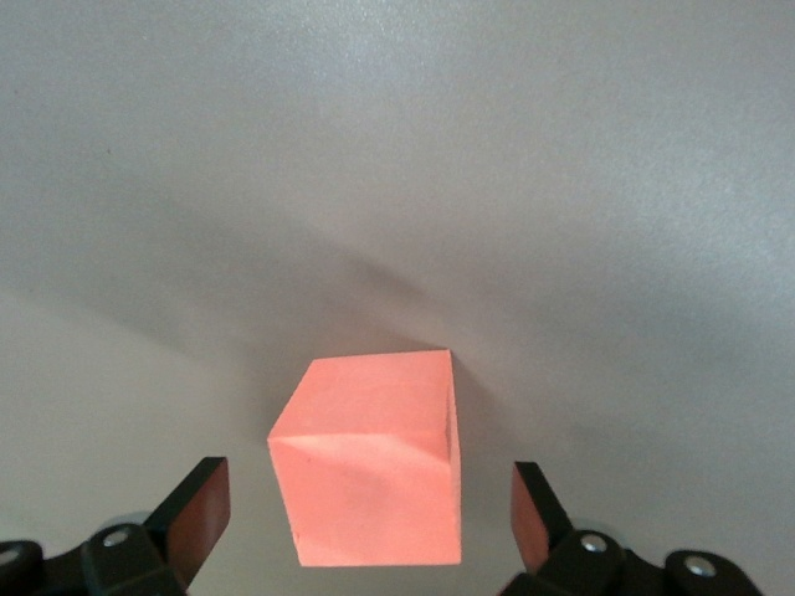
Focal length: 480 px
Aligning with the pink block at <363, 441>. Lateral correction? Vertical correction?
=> Left 2 mm / up 16 mm.
